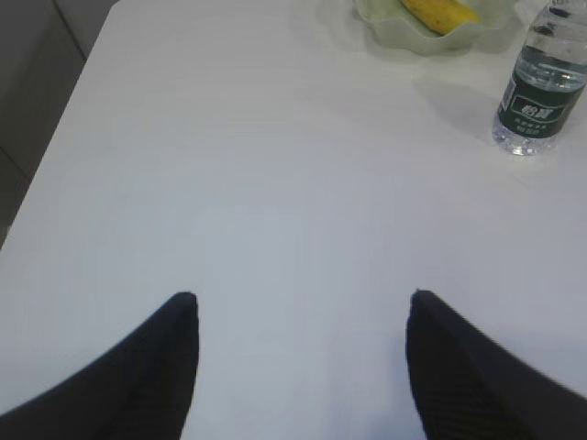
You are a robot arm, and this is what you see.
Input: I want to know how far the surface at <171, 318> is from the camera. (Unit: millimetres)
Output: It's about 100 mm away.
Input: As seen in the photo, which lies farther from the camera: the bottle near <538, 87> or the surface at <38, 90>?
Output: The surface at <38, 90>, by depth.
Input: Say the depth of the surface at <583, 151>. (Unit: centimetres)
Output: Somewhere near 43.3 cm.
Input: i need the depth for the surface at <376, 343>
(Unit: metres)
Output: 0.335 m from the camera.
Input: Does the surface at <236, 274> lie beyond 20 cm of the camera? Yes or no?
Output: yes
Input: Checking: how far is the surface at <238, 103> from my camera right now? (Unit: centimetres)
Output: I'd say 50.5 cm.
